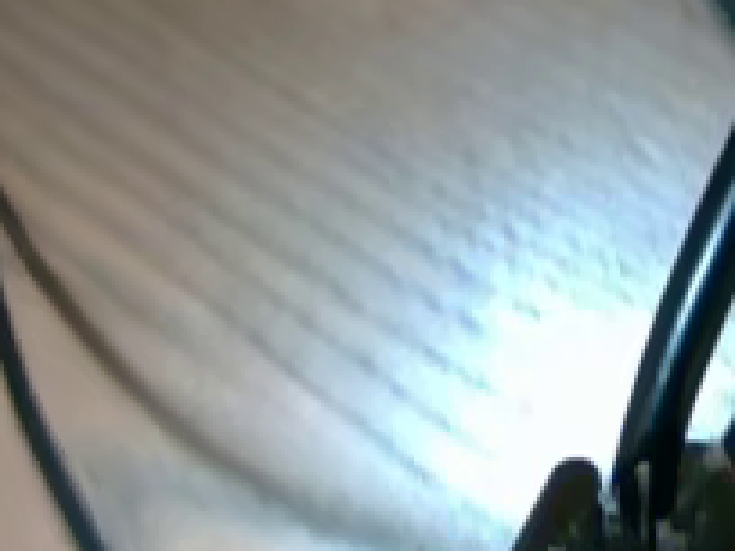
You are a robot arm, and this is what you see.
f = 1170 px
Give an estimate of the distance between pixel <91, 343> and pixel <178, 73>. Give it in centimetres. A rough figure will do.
6 centimetres.
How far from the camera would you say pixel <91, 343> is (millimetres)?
242 millimetres.
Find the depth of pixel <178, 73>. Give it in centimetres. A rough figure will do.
22 centimetres.
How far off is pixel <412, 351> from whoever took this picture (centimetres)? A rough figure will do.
21 centimetres.
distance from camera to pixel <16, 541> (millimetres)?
262 millimetres.
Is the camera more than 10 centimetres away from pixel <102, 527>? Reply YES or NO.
YES.
